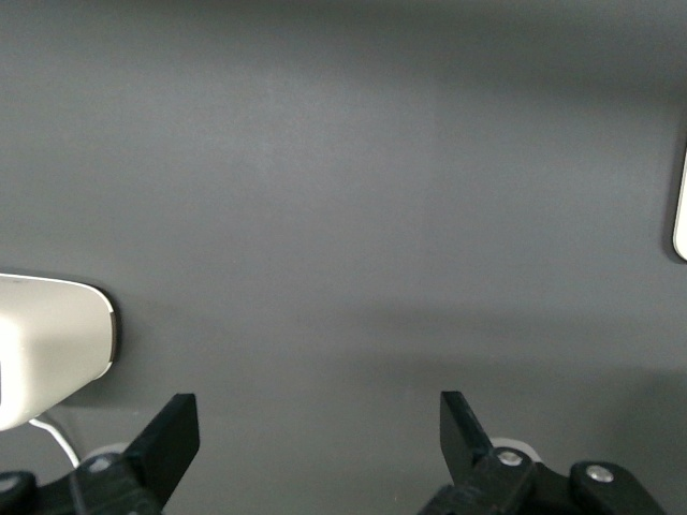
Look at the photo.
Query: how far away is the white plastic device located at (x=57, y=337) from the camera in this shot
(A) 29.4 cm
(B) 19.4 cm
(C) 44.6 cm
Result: C
